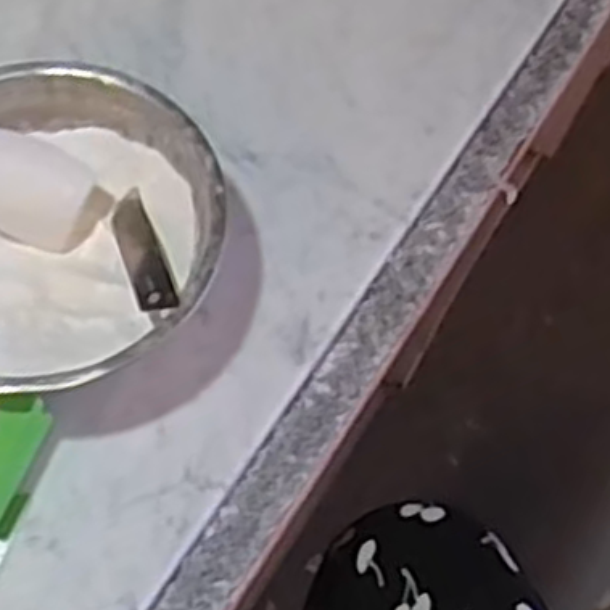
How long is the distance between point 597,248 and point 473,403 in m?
0.262

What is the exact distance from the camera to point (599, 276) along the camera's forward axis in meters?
1.393

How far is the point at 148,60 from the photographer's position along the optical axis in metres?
0.580

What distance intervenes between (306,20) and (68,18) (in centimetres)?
12.9

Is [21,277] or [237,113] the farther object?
[237,113]

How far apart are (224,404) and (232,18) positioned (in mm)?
221

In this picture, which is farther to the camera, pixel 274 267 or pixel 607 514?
pixel 607 514

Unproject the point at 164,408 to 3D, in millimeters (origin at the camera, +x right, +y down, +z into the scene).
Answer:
(-64, 47, 494)

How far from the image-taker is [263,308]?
0.520 metres

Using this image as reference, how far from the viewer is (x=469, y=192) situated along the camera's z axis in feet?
1.855

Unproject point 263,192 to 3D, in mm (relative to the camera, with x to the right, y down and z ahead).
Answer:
(-21, -57, 548)

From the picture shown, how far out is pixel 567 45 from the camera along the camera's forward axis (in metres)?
0.606

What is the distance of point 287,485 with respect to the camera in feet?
1.619

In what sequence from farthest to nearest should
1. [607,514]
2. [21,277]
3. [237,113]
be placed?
[607,514] → [237,113] → [21,277]

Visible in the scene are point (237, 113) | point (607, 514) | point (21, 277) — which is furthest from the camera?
point (607, 514)

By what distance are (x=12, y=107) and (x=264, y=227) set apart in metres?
0.133

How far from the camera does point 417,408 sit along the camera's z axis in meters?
1.319

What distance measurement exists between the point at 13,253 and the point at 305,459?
165mm

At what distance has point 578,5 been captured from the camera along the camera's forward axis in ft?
2.026

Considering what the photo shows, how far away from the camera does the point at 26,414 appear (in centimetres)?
46.4

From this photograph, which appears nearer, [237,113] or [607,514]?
[237,113]

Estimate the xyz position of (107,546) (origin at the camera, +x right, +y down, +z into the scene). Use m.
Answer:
(-0.085, 0.104, 0.465)

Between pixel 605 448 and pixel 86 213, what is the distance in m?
1.000
